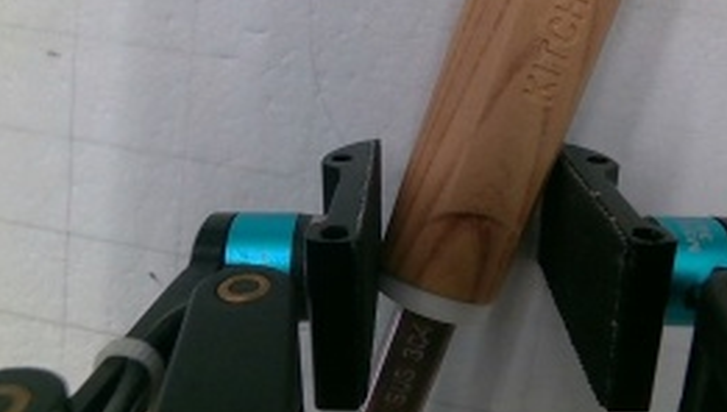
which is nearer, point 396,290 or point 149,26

point 396,290

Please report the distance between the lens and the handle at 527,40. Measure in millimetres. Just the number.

74

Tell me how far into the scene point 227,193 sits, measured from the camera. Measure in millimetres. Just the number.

113

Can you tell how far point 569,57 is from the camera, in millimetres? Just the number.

74

